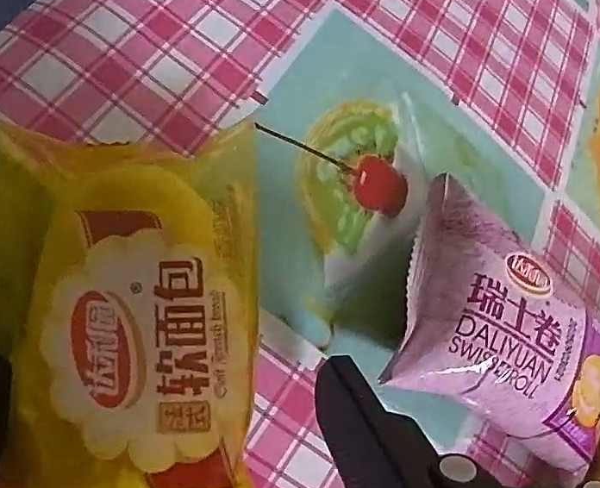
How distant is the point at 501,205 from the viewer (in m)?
0.192

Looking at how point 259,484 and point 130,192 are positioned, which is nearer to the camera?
point 130,192

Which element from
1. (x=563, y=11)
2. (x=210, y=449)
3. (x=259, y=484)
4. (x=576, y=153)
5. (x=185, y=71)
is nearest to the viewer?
(x=210, y=449)

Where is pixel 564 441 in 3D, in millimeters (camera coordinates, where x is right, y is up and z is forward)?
(85, -59, 142)

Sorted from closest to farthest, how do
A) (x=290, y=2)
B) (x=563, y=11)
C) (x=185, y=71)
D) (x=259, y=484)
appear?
(x=259, y=484) < (x=185, y=71) < (x=290, y=2) < (x=563, y=11)

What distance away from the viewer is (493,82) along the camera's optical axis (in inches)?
8.32

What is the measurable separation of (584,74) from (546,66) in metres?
0.031

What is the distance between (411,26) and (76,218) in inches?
6.53

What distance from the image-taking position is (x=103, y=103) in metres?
0.138

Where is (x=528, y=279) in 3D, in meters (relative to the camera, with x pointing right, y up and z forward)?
(0.066, -0.010, 0.142)

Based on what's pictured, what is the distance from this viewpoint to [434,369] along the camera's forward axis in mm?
130

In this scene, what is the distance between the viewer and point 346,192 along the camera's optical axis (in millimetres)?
163

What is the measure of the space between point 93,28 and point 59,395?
0.383 ft

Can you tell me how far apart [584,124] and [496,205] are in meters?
0.090

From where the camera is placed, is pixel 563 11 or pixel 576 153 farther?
pixel 563 11

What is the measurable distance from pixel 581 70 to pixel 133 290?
0.839 feet

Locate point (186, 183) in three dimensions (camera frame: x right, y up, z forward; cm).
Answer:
(-2.1, 1.2, 9.9)

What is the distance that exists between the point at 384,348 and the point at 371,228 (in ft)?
0.119

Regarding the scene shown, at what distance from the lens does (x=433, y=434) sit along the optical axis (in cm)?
15.6

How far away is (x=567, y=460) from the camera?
14.7 centimetres

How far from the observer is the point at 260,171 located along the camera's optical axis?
0.501 feet

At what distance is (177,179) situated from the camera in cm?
9.8

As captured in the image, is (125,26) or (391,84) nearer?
(125,26)
